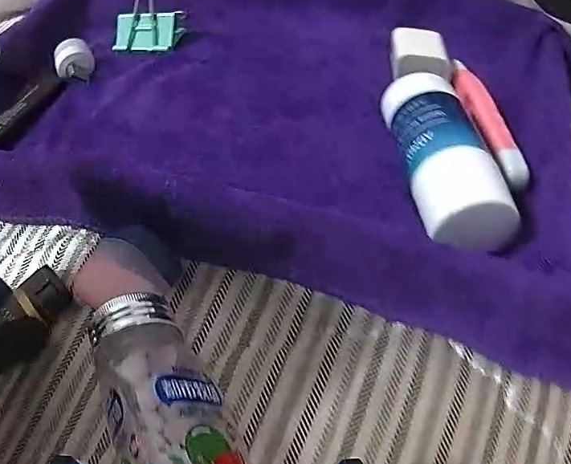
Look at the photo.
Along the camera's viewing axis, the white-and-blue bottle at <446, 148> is 6.9 in out.
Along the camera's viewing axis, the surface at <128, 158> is 9.1 in out.
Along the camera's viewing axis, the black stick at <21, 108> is 10.0 in out.
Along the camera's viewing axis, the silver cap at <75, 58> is 10.6 in out.
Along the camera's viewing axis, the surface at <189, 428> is 4.8 in out.
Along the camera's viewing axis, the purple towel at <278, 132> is 9.2 in out.
